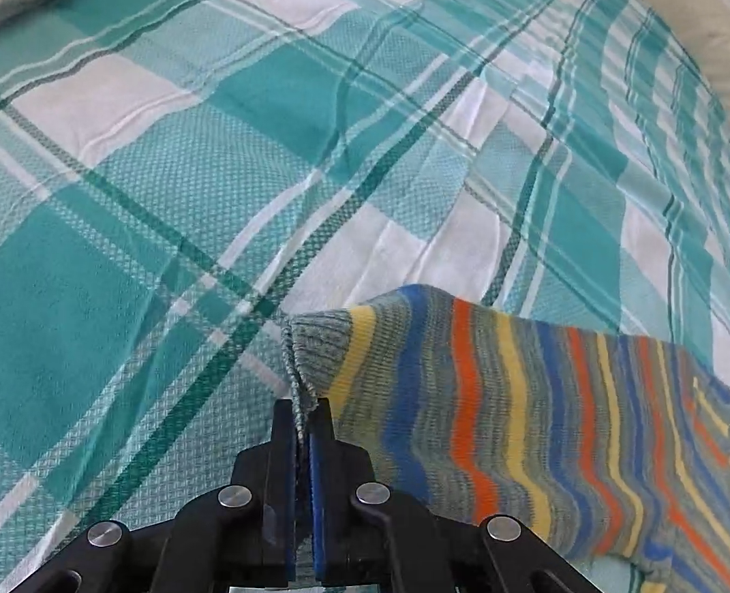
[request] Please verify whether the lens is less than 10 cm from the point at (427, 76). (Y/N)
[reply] N.
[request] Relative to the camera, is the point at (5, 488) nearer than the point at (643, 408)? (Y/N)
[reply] Y.
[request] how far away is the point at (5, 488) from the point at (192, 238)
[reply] Approximately 11.0 cm.
